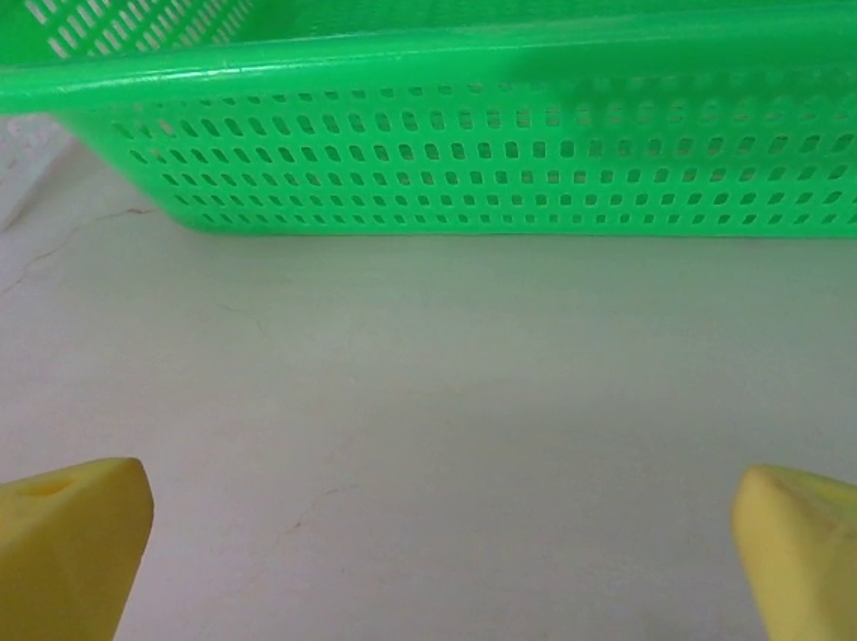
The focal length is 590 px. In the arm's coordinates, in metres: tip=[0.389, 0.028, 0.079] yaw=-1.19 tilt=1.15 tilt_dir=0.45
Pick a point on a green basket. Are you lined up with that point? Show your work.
Green basket: at (291, 75)
Where the gripper would land if it went straight down: (478, 585)
Error right in the image ≈ -0.030 m
Error up in the image ≈ 0.081 m
Image right, in the arm's axes = (cos(yaw), sin(yaw)) = (cos(-1.19), sin(-1.19)) = (0.372, -0.928)
Image up, in the arm's axes = (-sin(yaw), cos(yaw)) = (0.928, 0.372)
Move = error right × image right + error up × image up = -0.030 × (0.372, -0.928) + 0.081 × (0.928, 0.372) = (0.064, 0.058) m
Target = tip + move = (0.389, 0.028) + (0.064, 0.058) = (0.453, 0.086) m
Length of the move = √(0.064² + 0.058²) = 0.086 m
Lined up (within 0.02 m)? 0.086 ≥ 0.02, so no
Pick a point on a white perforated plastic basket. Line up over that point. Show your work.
White perforated plastic basket: at (3, 152)
Where the gripper would land if it went straight down: (478, 585)
Error right in the image ≈ -0.188 m
Error up in the image ≈ 0.158 m
Image right, in the arm's axes = (cos(yaw), sin(yaw)) = (cos(-1.19), sin(-1.19)) = (0.372, -0.928)
Image up, in the arm's axes = (-sin(yaw), cos(yaw)) = (0.928, 0.372)
Move = error right × image right + error up × image up = -0.188 × (0.372, -0.928) + 0.158 × (0.928, 0.372) = (0.077, 0.233) m
Target = tip + move = (0.389, 0.028) + (0.077, 0.233) = (0.466, 0.261) m
Length of the move = √(0.077² + 0.233²) = 0.245 m
Already lined up (within 0.02 m)? 0.245 ≥ 0.02, so no
